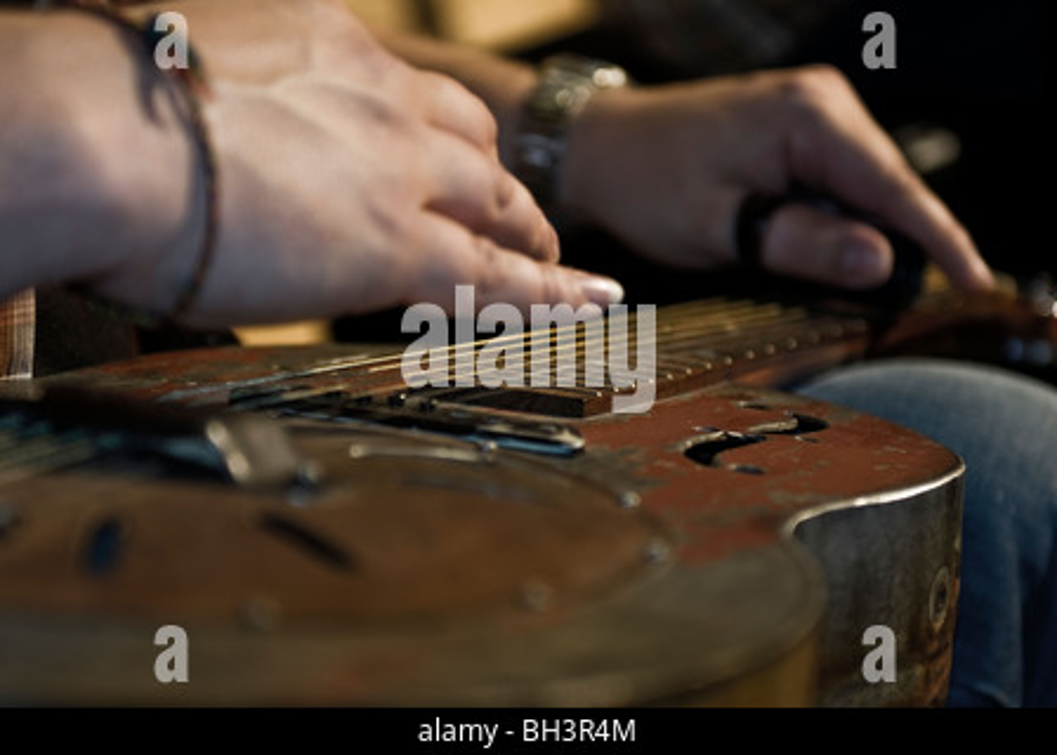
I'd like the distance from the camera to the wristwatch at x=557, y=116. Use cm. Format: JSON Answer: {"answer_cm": 76.4}
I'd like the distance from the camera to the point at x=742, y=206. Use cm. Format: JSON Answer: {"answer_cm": 73.4}
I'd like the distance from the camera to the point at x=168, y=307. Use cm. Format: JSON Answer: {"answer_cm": 46.8}
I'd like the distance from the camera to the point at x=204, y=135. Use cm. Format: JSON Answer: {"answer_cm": 45.8}
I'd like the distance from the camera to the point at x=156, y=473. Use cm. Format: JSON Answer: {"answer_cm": 44.4}
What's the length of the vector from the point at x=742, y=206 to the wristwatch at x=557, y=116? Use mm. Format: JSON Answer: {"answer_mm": 84}
